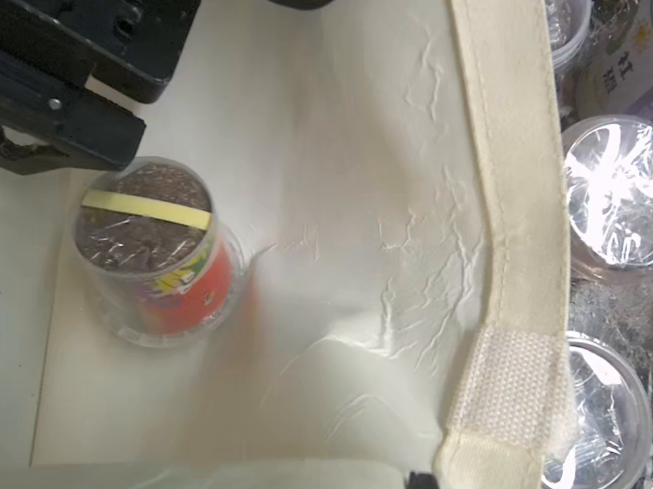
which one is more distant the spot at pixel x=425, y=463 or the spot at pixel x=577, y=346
Farther: the spot at pixel x=577, y=346
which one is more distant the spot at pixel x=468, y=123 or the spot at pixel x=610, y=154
Farther: the spot at pixel x=610, y=154
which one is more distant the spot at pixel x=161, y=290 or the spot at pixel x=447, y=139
Farther: the spot at pixel x=161, y=290
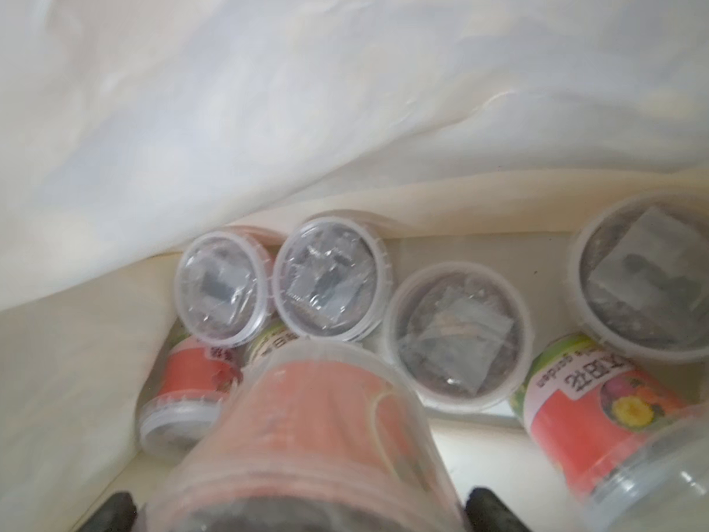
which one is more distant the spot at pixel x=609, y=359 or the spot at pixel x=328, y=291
Farther: the spot at pixel x=328, y=291
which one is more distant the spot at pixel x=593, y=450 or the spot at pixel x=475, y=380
Farther: the spot at pixel x=475, y=380
